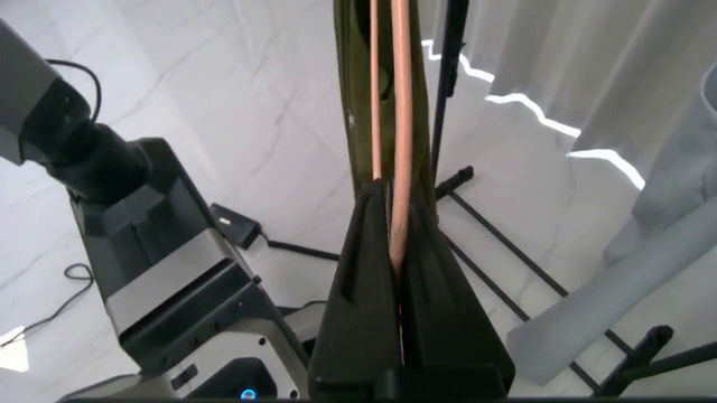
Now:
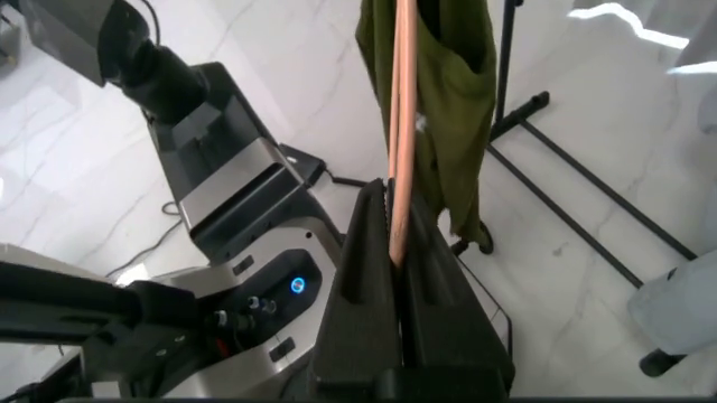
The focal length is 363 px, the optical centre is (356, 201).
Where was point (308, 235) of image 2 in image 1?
[261, 341]
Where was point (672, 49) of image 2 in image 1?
[568, 137]
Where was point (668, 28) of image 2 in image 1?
[563, 119]
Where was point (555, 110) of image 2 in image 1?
[479, 182]
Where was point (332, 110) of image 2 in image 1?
[269, 171]
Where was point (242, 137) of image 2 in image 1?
[188, 225]
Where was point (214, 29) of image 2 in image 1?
[145, 77]
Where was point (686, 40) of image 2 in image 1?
[578, 130]
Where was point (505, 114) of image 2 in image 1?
[436, 184]
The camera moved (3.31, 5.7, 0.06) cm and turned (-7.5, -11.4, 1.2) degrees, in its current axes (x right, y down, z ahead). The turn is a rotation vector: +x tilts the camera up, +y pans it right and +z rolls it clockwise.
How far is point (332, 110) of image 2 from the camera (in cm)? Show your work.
Match in image 1: (269, 171)
Lens distortion: small
Without the rotation = (269, 171) rotated by (7.5, 11.4, -1.2) degrees = (341, 125)
Disparity in y = 125 − 110 = 15 px
Pixels from centre = 125 − 201 = -76 px
Depth = (focal length × move down − pixels from centre × move ahead) / disparity = (363 × 5.7 − (-76) × 0.06) / 15 = (2069.1 − (-4.56)) / 15 = 2073.66 / 15 = 138.2 cm
